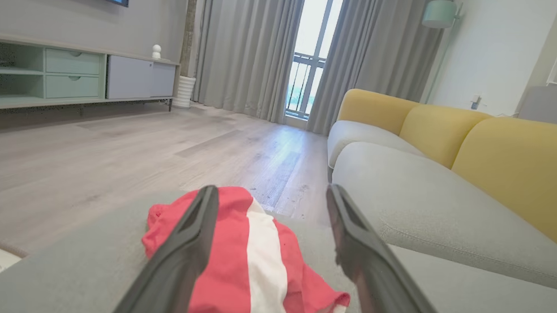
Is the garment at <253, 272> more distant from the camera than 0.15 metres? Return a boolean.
true
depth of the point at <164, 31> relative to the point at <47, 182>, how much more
1.96 metres
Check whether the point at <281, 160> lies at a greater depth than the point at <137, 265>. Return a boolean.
true
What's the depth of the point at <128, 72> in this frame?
2.12 metres
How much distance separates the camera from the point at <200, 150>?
1.90 metres
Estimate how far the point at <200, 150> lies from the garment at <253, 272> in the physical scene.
1.73 metres
